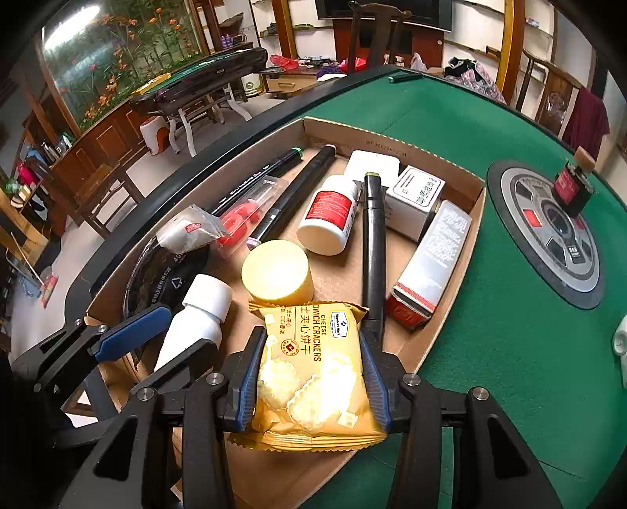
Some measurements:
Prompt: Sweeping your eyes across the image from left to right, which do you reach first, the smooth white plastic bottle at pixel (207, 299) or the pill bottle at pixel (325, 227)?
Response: The smooth white plastic bottle.

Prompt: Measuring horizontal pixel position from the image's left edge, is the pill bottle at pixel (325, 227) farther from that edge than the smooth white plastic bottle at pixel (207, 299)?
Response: Yes.

